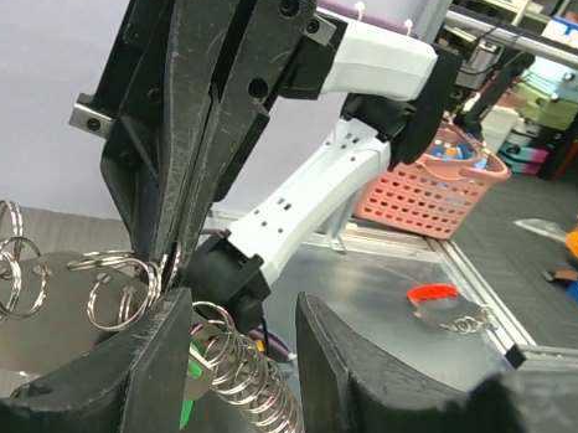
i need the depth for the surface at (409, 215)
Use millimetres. approximately 965 mm
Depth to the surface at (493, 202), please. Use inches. approximately 157.0 in
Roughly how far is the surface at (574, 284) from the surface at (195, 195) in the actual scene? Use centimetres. approximately 343.7 cm
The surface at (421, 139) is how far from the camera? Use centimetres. approximately 53.4 cm
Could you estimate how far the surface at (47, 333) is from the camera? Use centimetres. approximately 13.3 cm
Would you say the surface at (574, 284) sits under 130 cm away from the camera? no
